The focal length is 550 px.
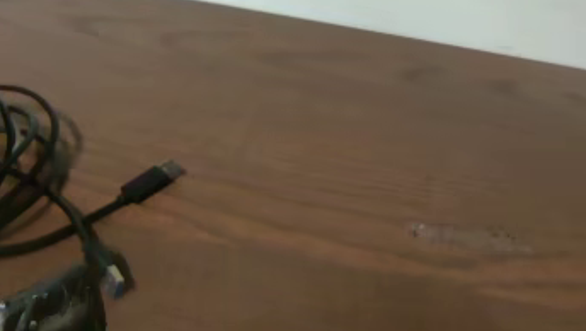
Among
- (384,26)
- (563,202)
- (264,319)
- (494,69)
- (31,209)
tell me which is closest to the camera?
(264,319)

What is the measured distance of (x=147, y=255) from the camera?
328 mm

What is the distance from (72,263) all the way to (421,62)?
369 millimetres

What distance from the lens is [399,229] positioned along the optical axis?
35.3 cm

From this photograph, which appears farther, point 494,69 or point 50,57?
point 494,69

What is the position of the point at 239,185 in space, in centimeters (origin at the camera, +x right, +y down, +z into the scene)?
(-3.4, 1.2, 38.0)

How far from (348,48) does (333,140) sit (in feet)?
0.55

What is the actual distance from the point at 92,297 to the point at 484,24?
55.4cm

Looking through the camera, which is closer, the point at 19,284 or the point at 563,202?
the point at 19,284

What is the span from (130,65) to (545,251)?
0.37 m

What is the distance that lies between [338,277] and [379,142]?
14.1 centimetres

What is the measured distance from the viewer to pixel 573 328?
29.5cm

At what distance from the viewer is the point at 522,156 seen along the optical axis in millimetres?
423

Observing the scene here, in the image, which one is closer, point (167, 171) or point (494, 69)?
point (167, 171)

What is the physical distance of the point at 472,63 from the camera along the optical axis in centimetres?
54.9

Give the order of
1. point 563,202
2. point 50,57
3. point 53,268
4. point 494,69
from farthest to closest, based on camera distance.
point 494,69 → point 50,57 → point 563,202 → point 53,268

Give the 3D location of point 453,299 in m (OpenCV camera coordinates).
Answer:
(0.091, 0.075, 0.309)

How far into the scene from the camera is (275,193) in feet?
1.23

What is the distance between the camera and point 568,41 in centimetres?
55.7

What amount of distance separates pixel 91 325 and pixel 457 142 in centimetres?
37.4

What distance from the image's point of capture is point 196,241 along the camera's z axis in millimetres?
338

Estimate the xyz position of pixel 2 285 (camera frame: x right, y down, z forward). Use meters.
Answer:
(-0.146, 0.060, 0.309)

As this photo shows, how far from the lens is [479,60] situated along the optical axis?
1.830 feet
